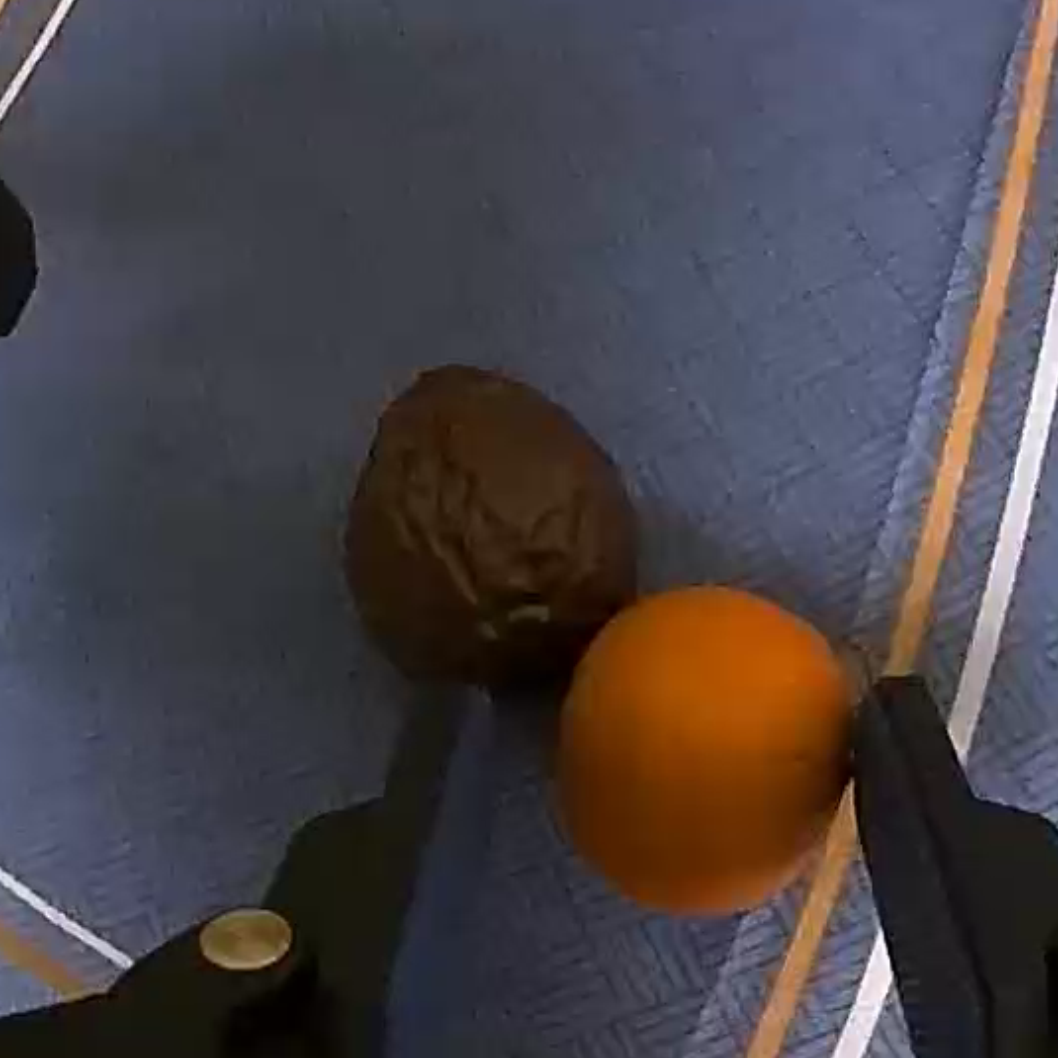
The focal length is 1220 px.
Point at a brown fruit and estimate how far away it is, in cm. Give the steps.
Position in the image: (493, 527)
Opposite edges: (347, 516), (638, 543)
Apparent size = √((638 − 347)² + (543 − 516)²) = 292 px
Physical size ≈ 3.5 cm
Depth = focal length × physical size ÷ apparent size = 1220 × 3.5 ÷ 292 = 14.6 cm
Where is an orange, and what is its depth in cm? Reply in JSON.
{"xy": [706, 748], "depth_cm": 11.6}
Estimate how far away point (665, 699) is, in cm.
11.8
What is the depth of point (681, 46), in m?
0.192
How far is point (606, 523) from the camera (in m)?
0.138
